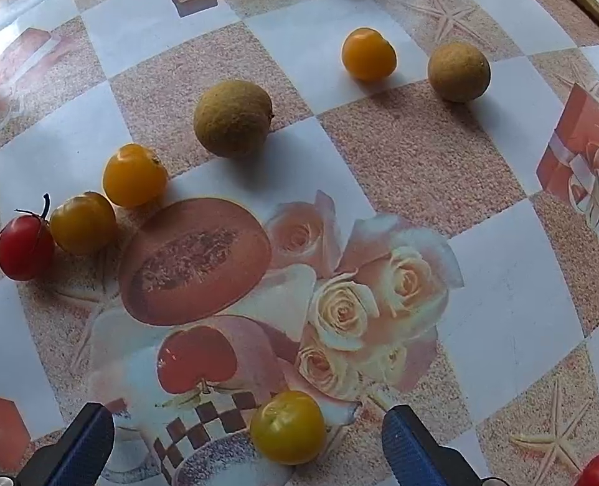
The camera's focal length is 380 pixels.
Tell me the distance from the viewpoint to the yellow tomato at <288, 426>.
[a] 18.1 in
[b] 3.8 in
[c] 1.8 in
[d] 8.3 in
[b]
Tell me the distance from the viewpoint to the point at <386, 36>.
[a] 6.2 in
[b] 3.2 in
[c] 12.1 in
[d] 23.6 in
[a]
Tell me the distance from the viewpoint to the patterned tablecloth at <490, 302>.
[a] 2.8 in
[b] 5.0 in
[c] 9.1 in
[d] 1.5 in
[b]
